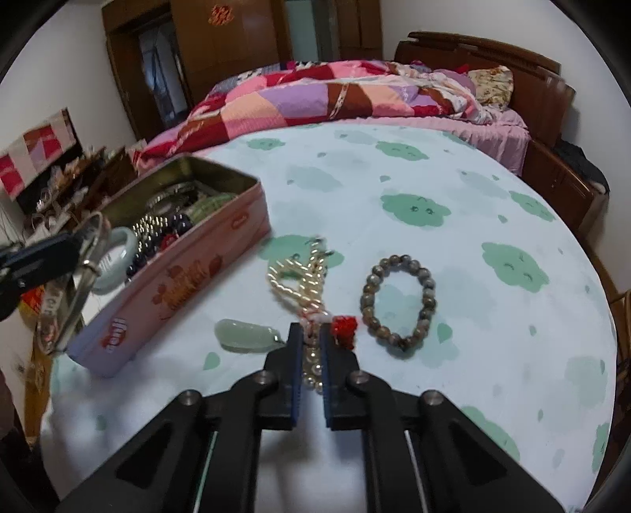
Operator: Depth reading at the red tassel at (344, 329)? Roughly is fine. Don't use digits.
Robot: Ten centimetres
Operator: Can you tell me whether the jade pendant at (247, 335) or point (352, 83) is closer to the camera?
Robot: The jade pendant at (247, 335)
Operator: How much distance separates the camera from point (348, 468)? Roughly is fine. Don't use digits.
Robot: Nine centimetres
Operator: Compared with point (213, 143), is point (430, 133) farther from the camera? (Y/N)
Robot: N
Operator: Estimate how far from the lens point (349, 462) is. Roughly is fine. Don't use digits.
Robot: Nine centimetres
